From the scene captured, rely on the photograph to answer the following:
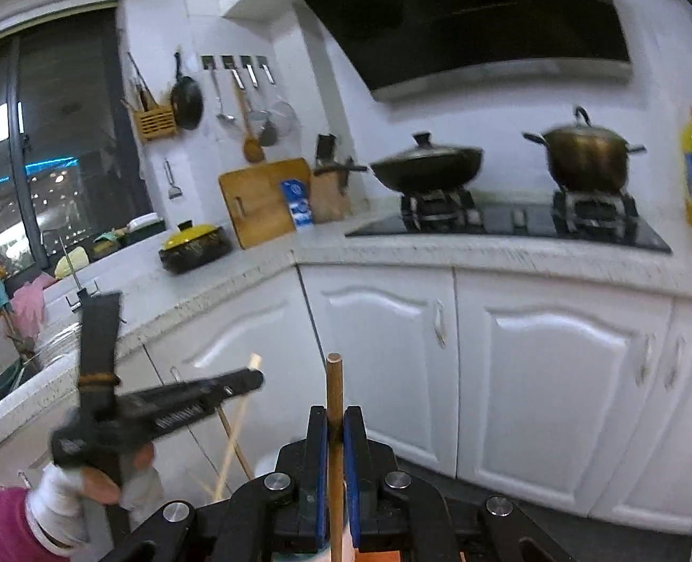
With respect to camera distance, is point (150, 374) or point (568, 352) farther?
point (150, 374)

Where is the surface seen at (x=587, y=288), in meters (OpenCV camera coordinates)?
(0.409, -0.007, 0.442)

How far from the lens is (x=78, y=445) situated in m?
0.124

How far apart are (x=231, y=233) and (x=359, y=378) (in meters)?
0.663

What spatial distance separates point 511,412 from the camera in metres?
0.621

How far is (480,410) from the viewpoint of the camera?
67.9 centimetres

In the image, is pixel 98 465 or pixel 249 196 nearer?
pixel 98 465

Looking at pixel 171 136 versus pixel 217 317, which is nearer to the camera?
pixel 217 317

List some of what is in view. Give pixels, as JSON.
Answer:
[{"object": "sink", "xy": [8, 377]}, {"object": "brown wooden stick", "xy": [334, 382]}]

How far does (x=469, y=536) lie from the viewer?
0.184 ft

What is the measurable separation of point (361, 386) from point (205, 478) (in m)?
0.523

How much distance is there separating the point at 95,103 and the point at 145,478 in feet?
5.079

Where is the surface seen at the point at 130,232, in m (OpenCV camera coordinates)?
(-0.789, -0.214, 1.013)

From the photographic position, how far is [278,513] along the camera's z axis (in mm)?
63

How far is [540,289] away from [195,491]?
0.912 metres

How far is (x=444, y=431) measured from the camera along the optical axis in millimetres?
777

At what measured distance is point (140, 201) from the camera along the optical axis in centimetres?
111.6

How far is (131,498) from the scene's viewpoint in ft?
0.489
